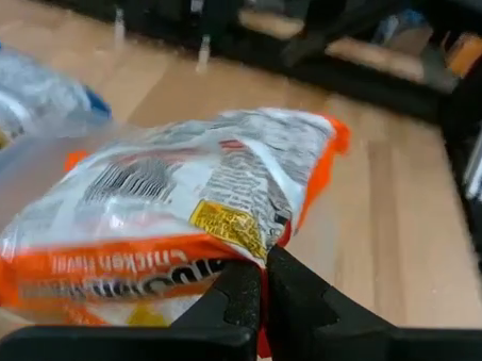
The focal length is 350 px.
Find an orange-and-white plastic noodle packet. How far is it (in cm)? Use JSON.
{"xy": [185, 197], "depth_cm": 10.3}
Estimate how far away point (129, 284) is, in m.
0.10
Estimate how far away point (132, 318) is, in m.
0.11
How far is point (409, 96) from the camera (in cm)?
42.7
